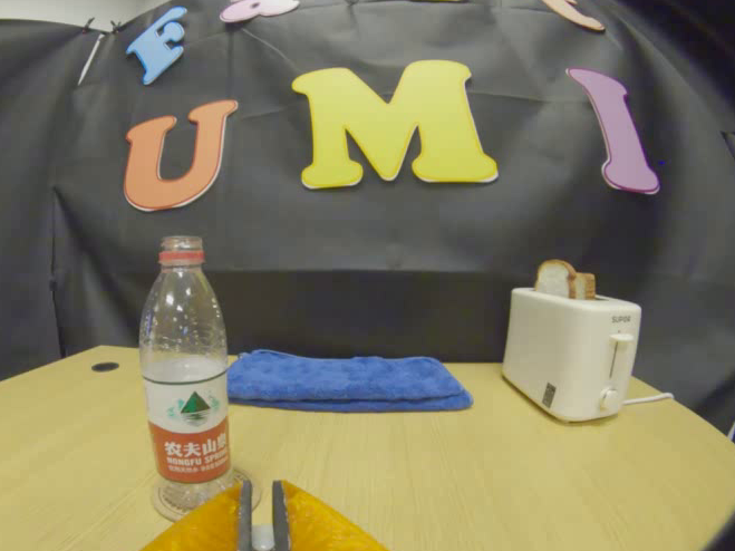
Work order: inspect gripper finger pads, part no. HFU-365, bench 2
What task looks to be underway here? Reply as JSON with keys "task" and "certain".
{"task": "possibly tabletop manipulation, with the gripper near the bottle", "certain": false}
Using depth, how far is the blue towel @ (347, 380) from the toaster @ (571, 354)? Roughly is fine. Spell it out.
thirty-one centimetres
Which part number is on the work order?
The part number on the work order is HFU-365.
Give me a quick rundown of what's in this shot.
A light wood table holds a clear plastic bottle with a red and white label, a folded blue towel and a white toaster with bread sticking out. Behind it is a black backdrop with colorful cutout letters, including a row that reads UMI. Part of an orange-fingered gripper shows at the bottom edge.
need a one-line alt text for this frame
A gripper faces a table with a plastic bottle, a folded blue cloth and a white toaster in front of a black backdrop with colorful letters.
